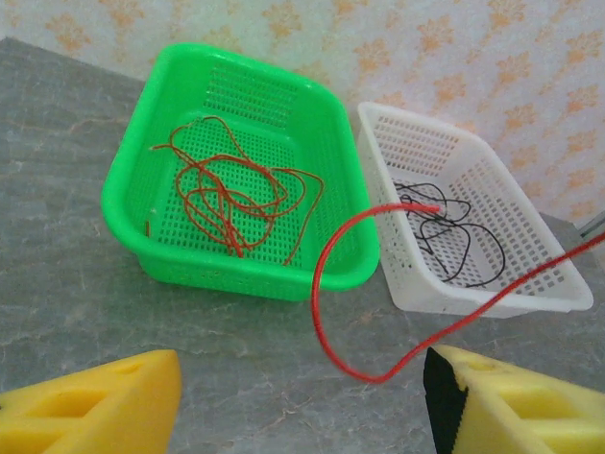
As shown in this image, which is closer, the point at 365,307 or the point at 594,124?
the point at 365,307

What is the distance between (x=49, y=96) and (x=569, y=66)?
0.756 m

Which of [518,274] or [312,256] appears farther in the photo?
[518,274]

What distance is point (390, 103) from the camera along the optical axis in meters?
0.626

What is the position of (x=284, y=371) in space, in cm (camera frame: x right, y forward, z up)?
(-1.8, 37.3, -14.4)

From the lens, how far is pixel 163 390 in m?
0.086

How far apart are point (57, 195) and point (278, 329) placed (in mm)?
279

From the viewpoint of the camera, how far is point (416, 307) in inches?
17.92

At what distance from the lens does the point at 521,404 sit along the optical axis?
0.072m

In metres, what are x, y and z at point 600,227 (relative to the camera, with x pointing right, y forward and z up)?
(0.641, 0.816, -0.002)

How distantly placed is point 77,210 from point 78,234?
0.033 metres

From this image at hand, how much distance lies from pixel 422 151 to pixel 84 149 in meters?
0.520

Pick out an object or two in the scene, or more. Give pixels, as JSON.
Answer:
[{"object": "single cable", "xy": [315, 293]}]

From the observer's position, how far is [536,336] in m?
0.546

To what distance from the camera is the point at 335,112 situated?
555 mm

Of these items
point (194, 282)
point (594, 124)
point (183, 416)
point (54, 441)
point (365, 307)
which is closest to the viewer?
point (54, 441)

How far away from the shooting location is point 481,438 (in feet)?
0.214

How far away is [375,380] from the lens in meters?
0.401
